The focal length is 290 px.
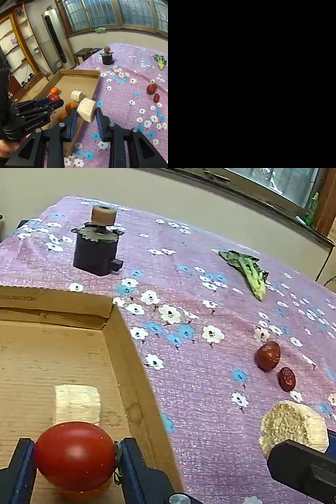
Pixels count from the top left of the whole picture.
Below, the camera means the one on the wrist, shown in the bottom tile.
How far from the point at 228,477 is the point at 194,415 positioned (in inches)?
2.52

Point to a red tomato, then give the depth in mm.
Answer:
[75, 457], 94 mm

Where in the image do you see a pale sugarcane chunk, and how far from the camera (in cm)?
[76,403], 17.6 cm

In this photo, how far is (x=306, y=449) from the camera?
0.349 feet

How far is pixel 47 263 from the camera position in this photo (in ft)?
1.12

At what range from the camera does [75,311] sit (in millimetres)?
271

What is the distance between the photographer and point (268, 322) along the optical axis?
1.533 ft

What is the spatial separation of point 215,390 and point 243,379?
52mm

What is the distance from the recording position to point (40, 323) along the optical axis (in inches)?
10.39

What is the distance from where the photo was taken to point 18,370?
20.9 cm

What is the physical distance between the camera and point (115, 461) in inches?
4.26

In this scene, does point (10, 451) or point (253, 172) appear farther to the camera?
point (253, 172)

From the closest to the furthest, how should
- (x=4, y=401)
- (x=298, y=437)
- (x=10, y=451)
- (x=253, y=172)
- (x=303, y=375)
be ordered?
(x=298, y=437), (x=10, y=451), (x=4, y=401), (x=303, y=375), (x=253, y=172)

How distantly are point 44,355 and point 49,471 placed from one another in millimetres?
160

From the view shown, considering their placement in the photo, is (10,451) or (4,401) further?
(4,401)

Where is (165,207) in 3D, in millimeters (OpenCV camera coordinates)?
(26, -611, 1312)

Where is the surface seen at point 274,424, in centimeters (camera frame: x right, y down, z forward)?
(5.3, 3.9, 12.8)

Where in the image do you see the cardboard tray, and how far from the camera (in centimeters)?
[15,350], 22.5 centimeters

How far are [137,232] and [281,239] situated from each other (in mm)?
1114

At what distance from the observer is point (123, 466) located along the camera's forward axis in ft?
0.33
